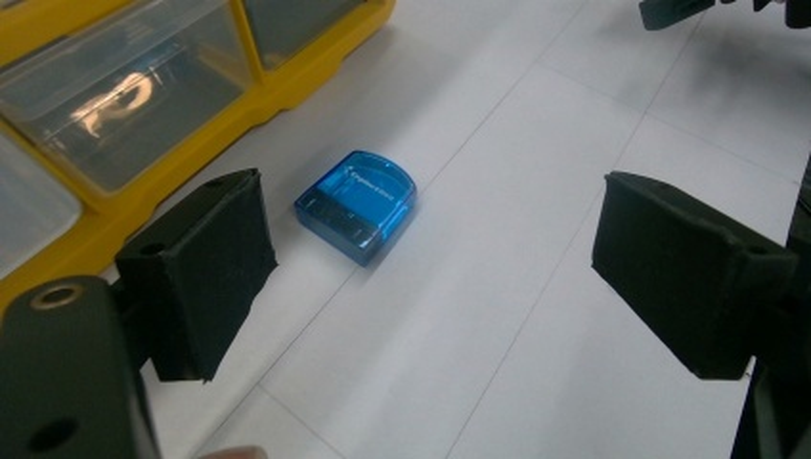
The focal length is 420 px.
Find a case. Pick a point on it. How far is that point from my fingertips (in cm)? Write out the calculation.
Where the fingertips would meet: pixel (423, 211), depth ≈ 10.8 cm
Case: pixel (356, 205), depth ≈ 23.2 cm
Ahead = object depth − fingertip depth = 23.2 − 10.8 = 12.4 cm
Right of the fingertips ≈ -3.2 cm
Down from the fingertips ≈ -0.9 cm
Distance = √(ahead² + right² + down²) = √(12.4² + (-3.2)² + (-0.9)²) = 12.8 cm
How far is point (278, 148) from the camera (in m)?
0.276
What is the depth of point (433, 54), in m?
0.331
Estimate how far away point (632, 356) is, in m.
0.217
